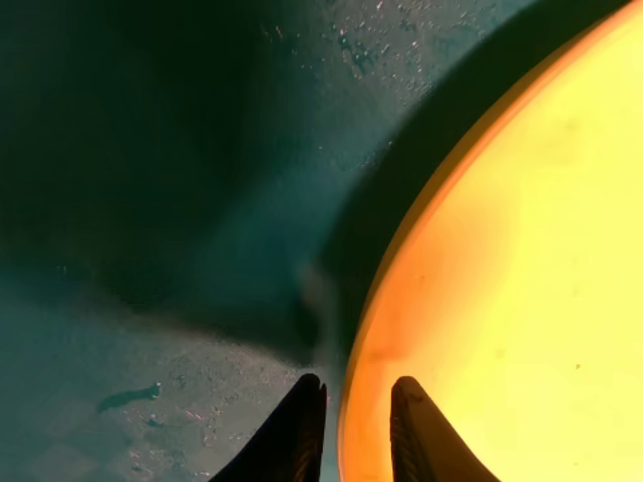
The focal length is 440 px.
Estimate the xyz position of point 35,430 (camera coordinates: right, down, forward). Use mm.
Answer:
(-63, 42, 101)

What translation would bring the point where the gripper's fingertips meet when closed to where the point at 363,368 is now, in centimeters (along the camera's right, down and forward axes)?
(0.3, -0.4, 0.7)

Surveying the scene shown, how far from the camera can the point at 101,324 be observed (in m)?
0.092

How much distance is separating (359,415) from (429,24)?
88 millimetres

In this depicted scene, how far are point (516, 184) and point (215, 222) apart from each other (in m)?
0.062

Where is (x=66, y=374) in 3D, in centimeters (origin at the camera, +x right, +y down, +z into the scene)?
(-5.3, 2.8, 9.5)

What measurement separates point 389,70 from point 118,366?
0.270ft

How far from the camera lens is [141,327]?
0.306 ft

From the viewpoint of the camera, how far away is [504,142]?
0.084 m

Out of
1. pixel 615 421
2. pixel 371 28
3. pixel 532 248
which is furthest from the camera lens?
pixel 615 421

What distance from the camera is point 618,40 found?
0.258 feet

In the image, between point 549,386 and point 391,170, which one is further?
point 549,386

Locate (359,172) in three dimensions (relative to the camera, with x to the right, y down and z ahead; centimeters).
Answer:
(0.8, -1.3, 8.5)

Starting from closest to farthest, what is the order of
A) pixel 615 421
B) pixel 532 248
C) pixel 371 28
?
1. pixel 371 28
2. pixel 532 248
3. pixel 615 421

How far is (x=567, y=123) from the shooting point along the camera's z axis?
8.4 cm

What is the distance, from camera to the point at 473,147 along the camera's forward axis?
0.277ft

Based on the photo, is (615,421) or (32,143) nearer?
(32,143)

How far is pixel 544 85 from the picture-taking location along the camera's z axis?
8.1 cm

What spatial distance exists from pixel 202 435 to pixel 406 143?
84 mm

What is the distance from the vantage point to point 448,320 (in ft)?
0.329

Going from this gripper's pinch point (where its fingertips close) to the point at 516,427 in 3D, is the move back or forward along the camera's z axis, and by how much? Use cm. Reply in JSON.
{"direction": "forward", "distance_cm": 2.4}

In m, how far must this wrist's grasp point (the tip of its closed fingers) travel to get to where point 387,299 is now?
0.022

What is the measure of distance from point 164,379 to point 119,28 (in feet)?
0.231

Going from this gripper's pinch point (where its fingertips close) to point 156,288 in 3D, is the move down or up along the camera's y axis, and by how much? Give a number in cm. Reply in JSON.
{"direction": "up", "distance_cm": 2.5}

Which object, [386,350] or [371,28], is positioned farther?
[386,350]

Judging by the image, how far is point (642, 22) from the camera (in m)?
0.078
